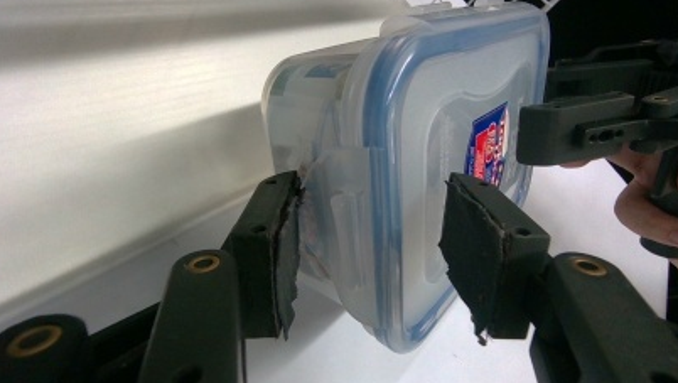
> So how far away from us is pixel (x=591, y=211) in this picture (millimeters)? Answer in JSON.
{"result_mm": 339}
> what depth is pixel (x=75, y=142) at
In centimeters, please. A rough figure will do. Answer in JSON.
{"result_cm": 13}
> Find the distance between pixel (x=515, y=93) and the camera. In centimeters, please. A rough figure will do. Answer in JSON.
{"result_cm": 15}
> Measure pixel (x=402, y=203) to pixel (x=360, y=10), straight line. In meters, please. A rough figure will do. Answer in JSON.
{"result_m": 0.23}
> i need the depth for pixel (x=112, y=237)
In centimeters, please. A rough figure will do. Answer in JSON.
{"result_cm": 12}
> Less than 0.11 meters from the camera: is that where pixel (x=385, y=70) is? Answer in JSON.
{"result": true}
